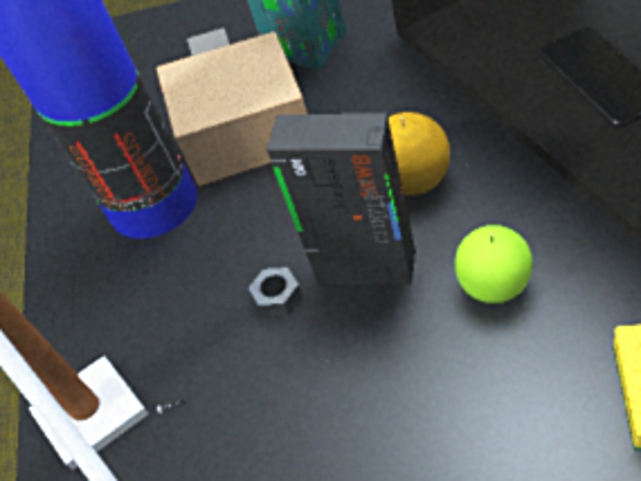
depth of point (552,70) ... 85.9 centimetres
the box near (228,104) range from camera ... 84.2 centimetres
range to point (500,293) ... 68.0 centimetres
